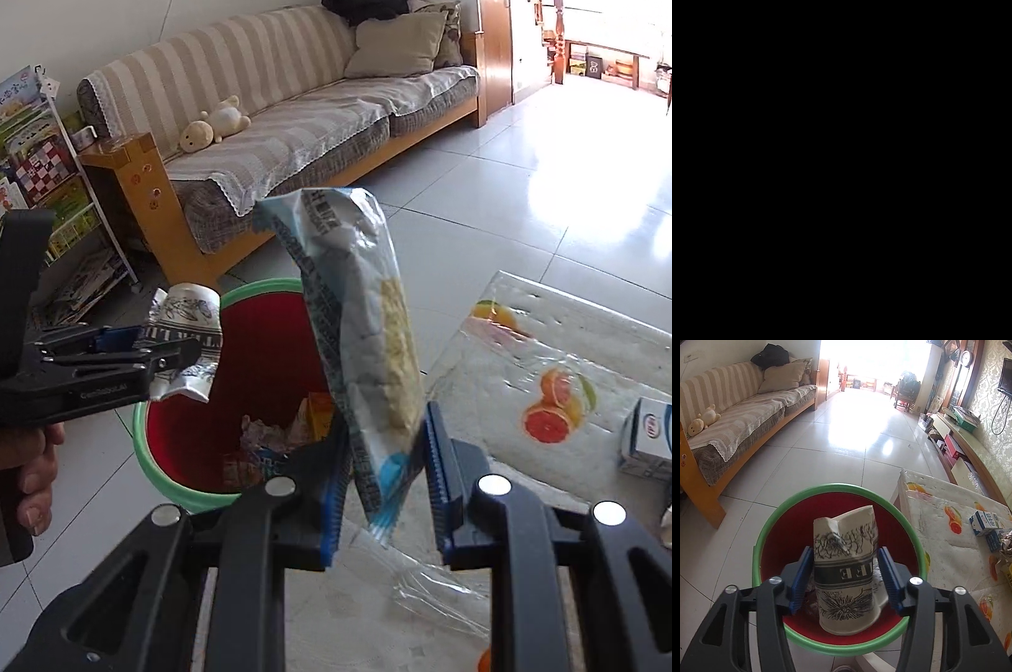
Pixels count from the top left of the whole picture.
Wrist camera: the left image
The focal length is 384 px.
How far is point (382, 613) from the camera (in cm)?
19.5
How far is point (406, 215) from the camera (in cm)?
134.0
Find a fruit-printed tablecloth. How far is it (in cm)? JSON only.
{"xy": [515, 363], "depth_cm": 32.6}
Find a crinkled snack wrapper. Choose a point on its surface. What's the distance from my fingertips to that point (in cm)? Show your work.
Where the fingertips would meet: at (390, 422), depth ≈ 12.9 cm
Crinkled snack wrapper: at (353, 332), depth ≈ 9.4 cm
Ahead = object depth - fingertip depth = 9.4 - 12.9 = -3.5 cm
Right of the fingertips ≈ -0.9 cm
Down from the fingertips ≈ -3.3 cm
Total distance = √(ahead² + right² + down²) = √((-3.5)² + (-0.9)² + (-3.3)²) = 4.9 cm
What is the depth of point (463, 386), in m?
0.316
